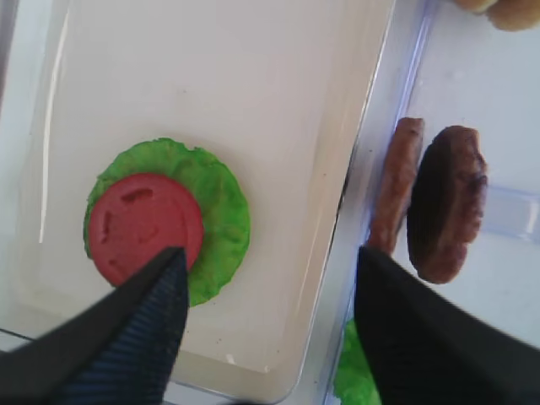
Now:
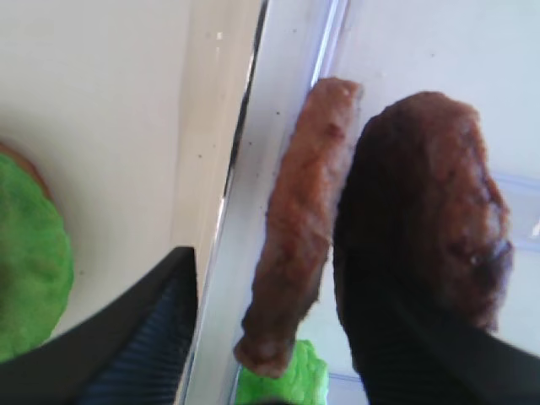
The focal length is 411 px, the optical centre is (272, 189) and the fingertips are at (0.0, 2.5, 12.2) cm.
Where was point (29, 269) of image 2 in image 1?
[224, 236]
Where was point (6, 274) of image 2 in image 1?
[210, 238]
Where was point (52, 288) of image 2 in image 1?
[236, 247]
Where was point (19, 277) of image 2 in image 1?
[218, 240]
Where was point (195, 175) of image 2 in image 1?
[321, 185]
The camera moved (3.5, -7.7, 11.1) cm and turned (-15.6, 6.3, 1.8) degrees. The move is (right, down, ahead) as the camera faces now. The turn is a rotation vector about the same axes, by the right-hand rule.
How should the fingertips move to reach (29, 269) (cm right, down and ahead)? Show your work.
Same point in image 1: (224, 236)
Lens distortion: small
With the camera's turn undone = (224, 236) rotated by (15.6, -6.3, -1.8) degrees = (176, 125)
Disparity in x = 176 − 29 = 147 px
Pixels from centre = 176 − 272 = -96 px
Depth = (focal length × move right − pixels from centre × move ahead) ÷ disparity = (411 × 3.5 − (-96) × 11.1) ÷ 147 = (1438.5 − (-1065.6)) ÷ 147 = 2504.1 ÷ 147 = 17.0 cm
Right of the camera = (x − centre x) × depth ÷ focal length = (29 − 272) × 17.0 ÷ 411 = -10.1 cm
Down from the camera = (y − centre y) × depth ÷ focal length = (269 − 189) × 17.0 ÷ 411 = 3.3 cm
From the fingertips = (right, down, depth) − fingertips = (-10.1, 3.3, 17.0) − (0.0, 2.5, 12.2) = (-10.1, 0.8, 4.8) cm
Between the fingers? no
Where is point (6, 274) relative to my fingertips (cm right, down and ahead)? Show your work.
Same point in image 1: (210, 238)
Lens distortion: small
With the camera's turn undone = (210, 238) rotated by (15.6, -6.3, -1.8) degrees = (162, 128)
Disparity in x = 162 − 6 = 156 px
Pixels from centre = 162 − 272 = -110 px
Depth = (focal length × move right − pixels from centre × move ahead) ÷ disparity = (411 × 3.5 − (-110) × 11.1) ÷ 156 = (1438.5 − (-1221)) ÷ 156 = 2659.5 ÷ 156 = 17.0 cm
Right of the camera = (x − centre x) × depth ÷ focal length = (6 − 272) × 17.0 ÷ 411 = -11.0 cm
Down from the camera = (y − centre y) × depth ÷ focal length = (274 − 189) × 17.0 ÷ 411 = 3.5 cm
From the fingertips = (right, down, depth) − fingertips = (-11.0, 3.5, 17.0) − (0.0, 2.5, 12.2) = (-11.0, 1.0, 4.8) cm
Between the fingers? no
